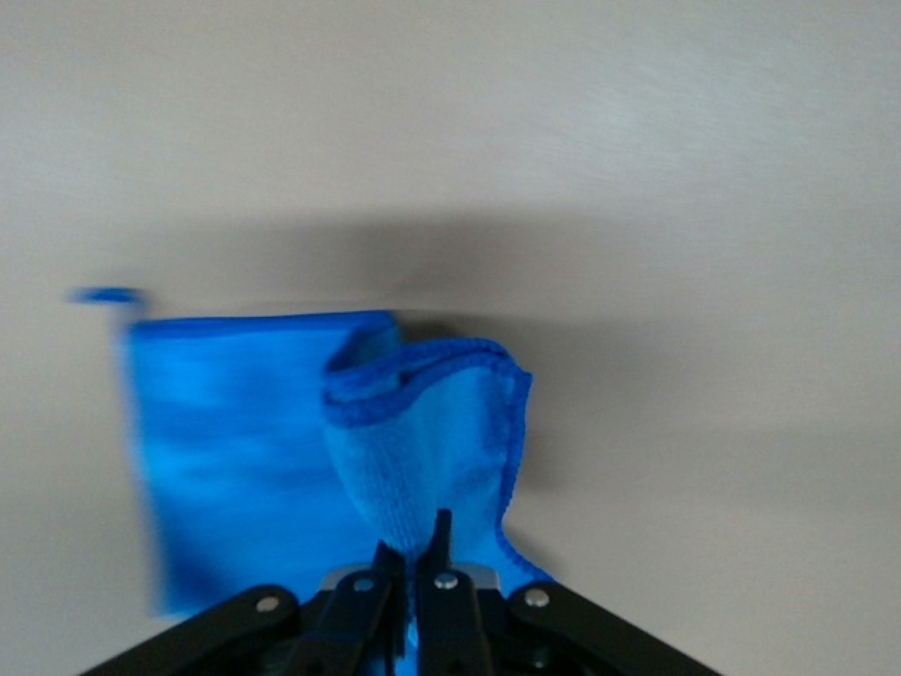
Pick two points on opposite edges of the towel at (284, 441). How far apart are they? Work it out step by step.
Actual span: about 14.7 cm
Endpoints: (132, 452), (523, 426)
Span in the image = sqrt((523 - 132)^2 + (452 - 426)^2) = 392 px
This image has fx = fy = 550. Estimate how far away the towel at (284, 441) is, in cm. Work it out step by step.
Depth = focal length * actual span / span in the image = 550 * 14.7 / 392 = 20.6 cm
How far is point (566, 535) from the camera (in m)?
0.220
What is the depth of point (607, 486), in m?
0.212
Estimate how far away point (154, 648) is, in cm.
9.6
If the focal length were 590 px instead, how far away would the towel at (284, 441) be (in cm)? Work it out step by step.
Depth = focal length * actual span / span in the image = 590 * 14.7 / 392 = 22.1 cm
